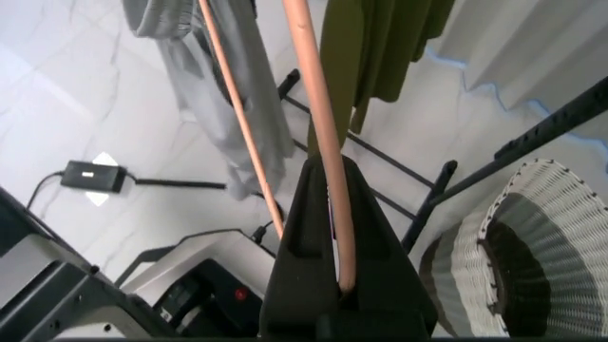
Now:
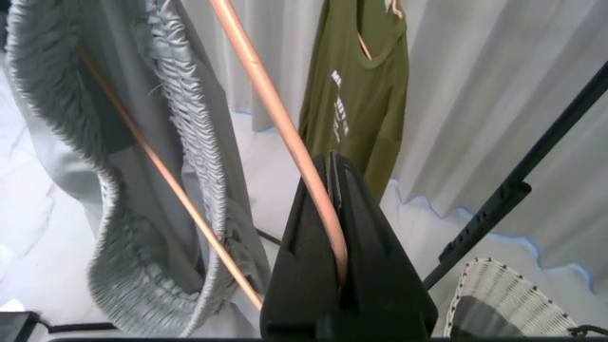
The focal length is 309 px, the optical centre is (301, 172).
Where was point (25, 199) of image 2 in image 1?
[94, 68]
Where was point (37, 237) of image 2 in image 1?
[111, 104]
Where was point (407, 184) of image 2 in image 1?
[475, 70]
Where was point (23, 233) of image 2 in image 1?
[99, 99]
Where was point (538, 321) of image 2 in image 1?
[584, 224]
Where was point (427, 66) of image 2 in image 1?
out of view
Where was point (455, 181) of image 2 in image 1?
[537, 70]
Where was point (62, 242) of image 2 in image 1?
[132, 110]
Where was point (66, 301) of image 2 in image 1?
[144, 160]
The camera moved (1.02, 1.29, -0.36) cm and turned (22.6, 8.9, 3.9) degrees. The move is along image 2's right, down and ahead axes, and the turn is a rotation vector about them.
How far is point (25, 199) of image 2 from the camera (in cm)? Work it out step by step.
Match in image 1: (94, 68)
Lens distortion: too large to triangulate
Estimated depth ≈ 123.9 cm
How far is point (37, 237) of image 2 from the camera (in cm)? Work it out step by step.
Match in image 1: (111, 104)
Lens distortion: small
Corrected for the turn = (111, 104) rotated by (-22.6, -8.9, -3.9) degrees = (37, 244)
Parallax in y = 244 - 237 = 7 px, too small to triangulate
Estimated depth ≈ 113.6 cm
